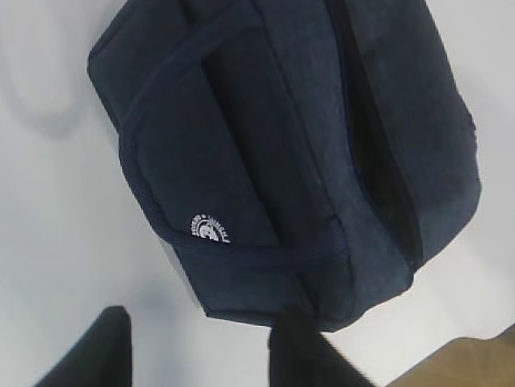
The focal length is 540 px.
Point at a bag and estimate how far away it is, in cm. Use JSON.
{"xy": [281, 141], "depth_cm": 27.7}
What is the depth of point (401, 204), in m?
0.316
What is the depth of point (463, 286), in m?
0.555
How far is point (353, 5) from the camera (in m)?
0.299
